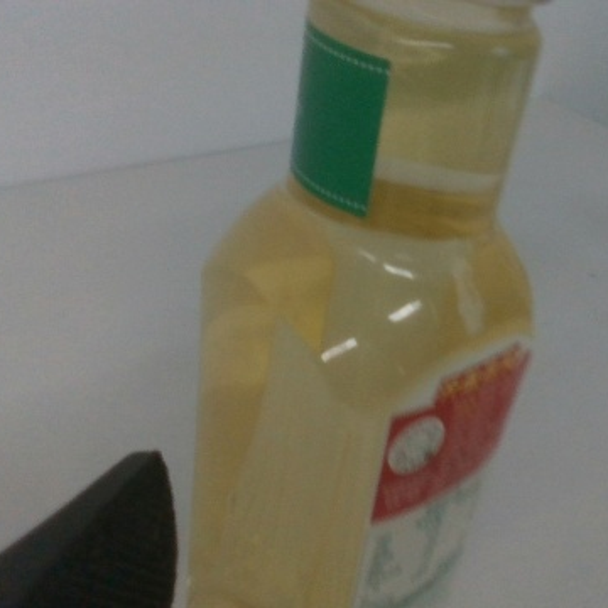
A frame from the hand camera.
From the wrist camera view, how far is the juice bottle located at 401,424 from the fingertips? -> about 0.020 m
